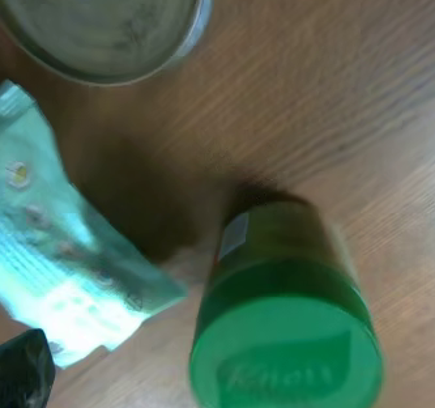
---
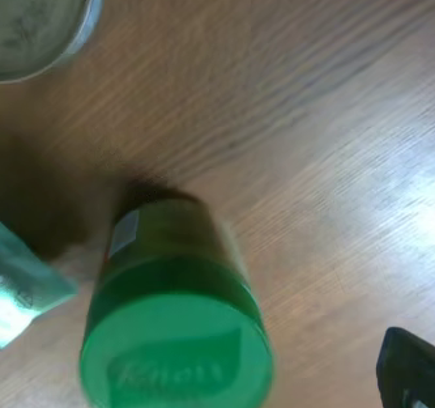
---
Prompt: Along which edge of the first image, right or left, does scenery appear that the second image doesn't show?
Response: left

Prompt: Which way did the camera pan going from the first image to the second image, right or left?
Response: right

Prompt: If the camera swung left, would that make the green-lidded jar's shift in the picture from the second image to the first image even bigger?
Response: yes

